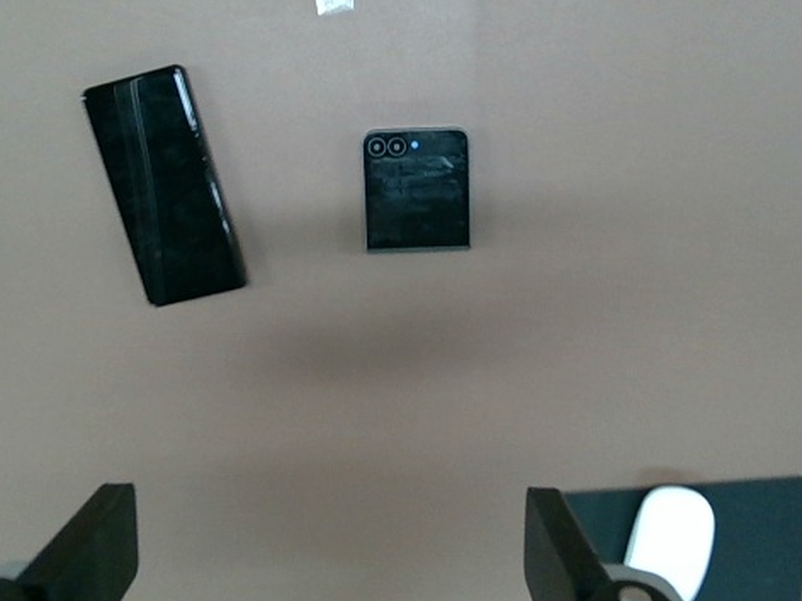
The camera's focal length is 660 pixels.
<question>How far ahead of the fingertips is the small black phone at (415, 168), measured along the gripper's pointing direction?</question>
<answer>The small black phone at (415, 168): 29.0 cm.</answer>
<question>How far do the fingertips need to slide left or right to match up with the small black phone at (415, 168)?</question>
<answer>3.8 cm right or so.</answer>
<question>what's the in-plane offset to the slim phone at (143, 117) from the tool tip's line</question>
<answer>14.4 cm left and 12.8 cm up, then it's aligned.</answer>
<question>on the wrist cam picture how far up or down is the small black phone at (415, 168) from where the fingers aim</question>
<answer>I'd say 9.4 cm up.</answer>
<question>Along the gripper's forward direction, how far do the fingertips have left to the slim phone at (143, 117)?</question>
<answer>Estimated 28.7 cm.</answer>
